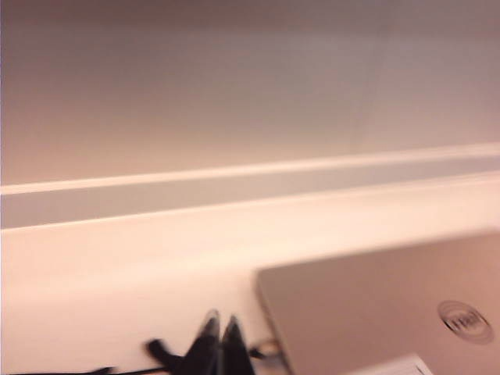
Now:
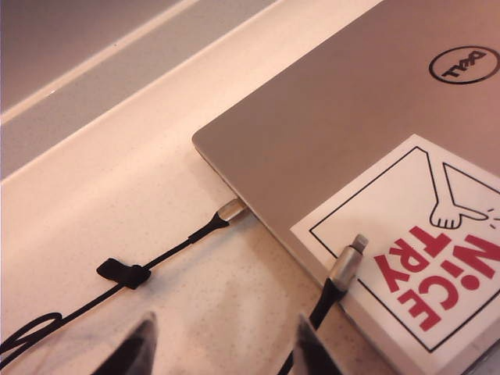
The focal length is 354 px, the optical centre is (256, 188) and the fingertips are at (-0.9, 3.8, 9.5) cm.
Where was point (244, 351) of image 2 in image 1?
out of view
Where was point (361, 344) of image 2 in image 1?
out of view
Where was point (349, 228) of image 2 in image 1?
out of view
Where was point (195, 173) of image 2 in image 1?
[243, 298]
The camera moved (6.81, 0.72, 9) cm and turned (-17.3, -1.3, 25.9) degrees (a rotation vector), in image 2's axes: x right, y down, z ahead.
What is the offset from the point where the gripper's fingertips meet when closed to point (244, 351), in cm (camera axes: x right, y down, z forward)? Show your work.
In image 1: out of view, so can't triangulate
Estimated depth ≈ 17.9 cm
Right of the camera = (x - centre x) * depth / focal length = (244 - 256) * 17.9 / 354 = -0.6 cm
Down from the camera = (y - centre y) * depth / focal length = (351 - 188) * 17.9 / 354 = 8.2 cm
Offset = (right, down, depth) - fingertips = (-0.6, 8.2, 17.9) - (-0.9, 3.8, 9.5) = (0.3, 4.4, 8.4) cm
Would closing now pinch that exact spot? no
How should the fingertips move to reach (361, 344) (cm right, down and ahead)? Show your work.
In image 1: out of view, so can't triangulate
Estimated depth ≈ 16.3 cm
Right of the camera = (x - centre x) * depth / focal length = (361 - 256) * 16.3 / 354 = 4.8 cm
Down from the camera = (y - centre y) * depth / focal length = (344 - 188) * 16.3 / 354 = 7.2 cm
Offset = (right, down, depth) - fingertips = (4.8, 7.2, 16.3) - (-0.9, 3.8, 9.5) = (5.7, 3.4, 6.8) cm
Would closing now pinch that exact spot? no
